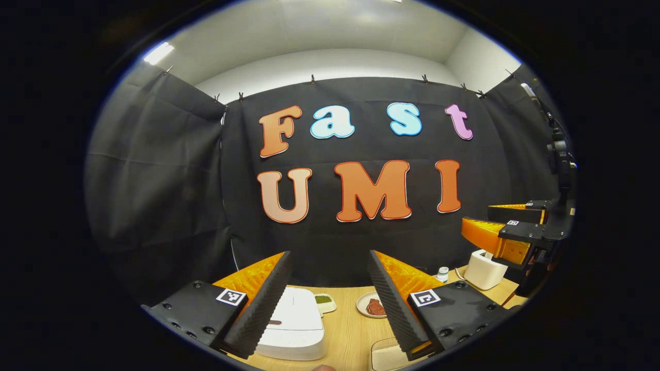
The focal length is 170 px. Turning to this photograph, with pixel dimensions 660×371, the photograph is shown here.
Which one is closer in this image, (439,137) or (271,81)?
(439,137)

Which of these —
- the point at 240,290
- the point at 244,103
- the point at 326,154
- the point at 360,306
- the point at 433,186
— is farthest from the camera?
the point at 244,103

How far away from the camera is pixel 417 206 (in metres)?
0.691

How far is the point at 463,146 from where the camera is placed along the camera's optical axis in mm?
652

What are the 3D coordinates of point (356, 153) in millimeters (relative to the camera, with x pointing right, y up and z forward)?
(126, 187, 791)

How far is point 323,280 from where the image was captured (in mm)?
771

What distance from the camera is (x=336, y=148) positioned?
82.0 cm

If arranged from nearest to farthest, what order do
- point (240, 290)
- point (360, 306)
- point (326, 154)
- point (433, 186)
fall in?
point (240, 290) < point (360, 306) < point (433, 186) < point (326, 154)

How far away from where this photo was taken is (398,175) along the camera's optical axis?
28.54 inches

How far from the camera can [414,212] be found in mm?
692

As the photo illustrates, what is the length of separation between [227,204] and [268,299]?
108.2 centimetres

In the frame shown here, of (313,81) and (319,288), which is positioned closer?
(319,288)

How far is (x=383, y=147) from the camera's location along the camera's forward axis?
76.1 centimetres

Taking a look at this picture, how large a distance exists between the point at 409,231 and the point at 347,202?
33.6 cm

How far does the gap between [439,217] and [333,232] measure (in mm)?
526

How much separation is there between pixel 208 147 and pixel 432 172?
1311 millimetres

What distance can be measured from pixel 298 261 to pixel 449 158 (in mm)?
1020

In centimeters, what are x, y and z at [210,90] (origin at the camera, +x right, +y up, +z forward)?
(-136.7, 124.2, 115.7)

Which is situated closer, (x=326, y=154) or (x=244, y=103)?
(x=326, y=154)

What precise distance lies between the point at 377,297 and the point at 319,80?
4.980 ft

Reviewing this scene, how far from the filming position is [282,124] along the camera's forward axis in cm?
91.8

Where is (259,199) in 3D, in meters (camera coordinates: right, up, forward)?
(-0.427, -0.081, 0.909)

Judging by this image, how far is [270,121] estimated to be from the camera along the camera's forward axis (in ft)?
3.086
